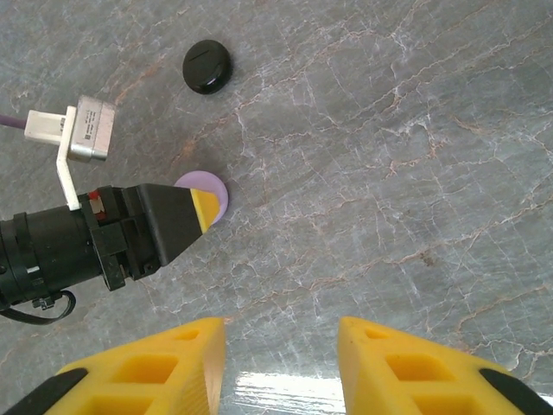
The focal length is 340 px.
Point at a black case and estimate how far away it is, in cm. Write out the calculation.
Location: (206, 67)
Endpoints: (207, 40), (207, 93)
Apparent size = 93 − 40 = 53 px
Actual size ≈ 4.8 cm
Depth = focal length × actual size ÷ apparent size = 340 × 4.8 ÷ 53 = 30.8 cm
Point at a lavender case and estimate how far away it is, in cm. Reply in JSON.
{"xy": [213, 189], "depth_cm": 29.9}
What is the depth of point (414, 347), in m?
0.071
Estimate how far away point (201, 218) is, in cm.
26.6
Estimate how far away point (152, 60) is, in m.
0.355
